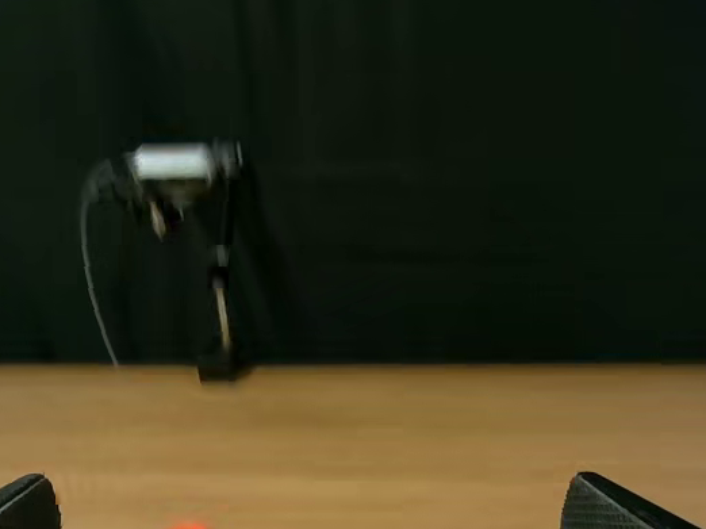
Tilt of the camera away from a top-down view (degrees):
76
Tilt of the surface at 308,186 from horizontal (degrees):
88
